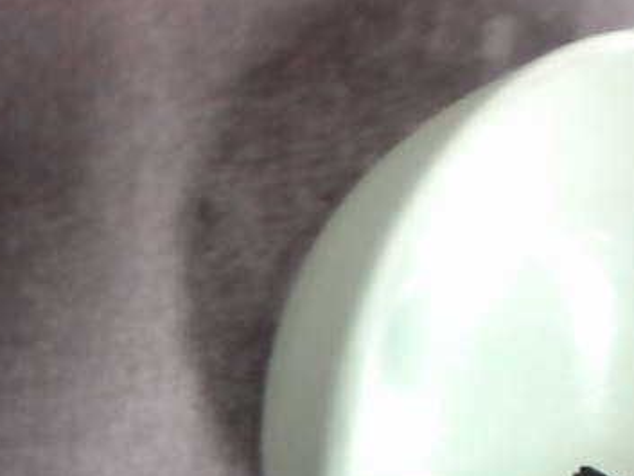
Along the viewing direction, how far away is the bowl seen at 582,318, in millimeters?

Approximately 191 millimeters

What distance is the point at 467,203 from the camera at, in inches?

Approximately 6.8 inches

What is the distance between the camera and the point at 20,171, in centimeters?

Approximately 13.7 centimeters

